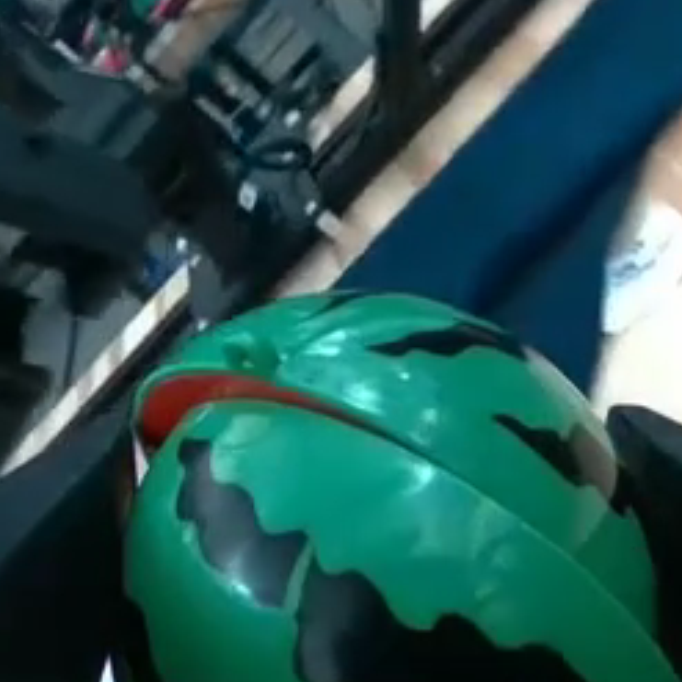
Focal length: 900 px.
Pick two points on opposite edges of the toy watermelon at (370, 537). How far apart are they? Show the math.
Physical span ≈ 4.8 cm
Edge pixels: (125, 537), (644, 537)
Span in the image = 644 − 125 = 519 px
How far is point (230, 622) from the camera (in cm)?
7.2
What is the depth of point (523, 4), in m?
0.547
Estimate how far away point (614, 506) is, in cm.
8.2
